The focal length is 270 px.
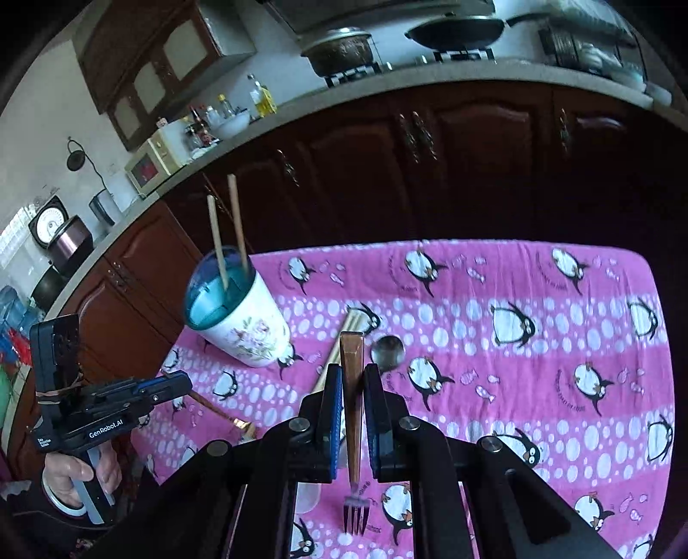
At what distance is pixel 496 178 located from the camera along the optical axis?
586 mm

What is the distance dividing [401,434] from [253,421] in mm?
287

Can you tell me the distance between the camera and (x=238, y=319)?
11.33 inches

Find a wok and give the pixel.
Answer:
[456, 29]

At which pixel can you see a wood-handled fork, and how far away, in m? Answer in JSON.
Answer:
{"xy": [351, 394], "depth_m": 0.109}

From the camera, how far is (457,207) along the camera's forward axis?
70.7cm

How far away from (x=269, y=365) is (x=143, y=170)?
1583 mm

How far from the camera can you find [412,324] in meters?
0.314

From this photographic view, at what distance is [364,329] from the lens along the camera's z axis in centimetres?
33.8

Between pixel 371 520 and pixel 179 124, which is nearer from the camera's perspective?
pixel 371 520

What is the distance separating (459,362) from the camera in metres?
0.263

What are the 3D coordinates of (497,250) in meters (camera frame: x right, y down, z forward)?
(0.182, -0.067, 0.279)

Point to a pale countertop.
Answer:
(430, 75)

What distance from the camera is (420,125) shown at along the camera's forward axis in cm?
55.2

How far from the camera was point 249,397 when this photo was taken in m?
0.327

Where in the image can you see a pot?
[339,49]

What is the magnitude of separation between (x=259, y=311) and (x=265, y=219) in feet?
2.546

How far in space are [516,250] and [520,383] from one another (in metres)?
0.156

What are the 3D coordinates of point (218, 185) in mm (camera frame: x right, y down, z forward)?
(-507, -474, 885)

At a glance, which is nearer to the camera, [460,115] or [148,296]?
[460,115]

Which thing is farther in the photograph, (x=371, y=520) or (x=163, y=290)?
(x=163, y=290)

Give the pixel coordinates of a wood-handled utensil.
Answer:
[223,414]
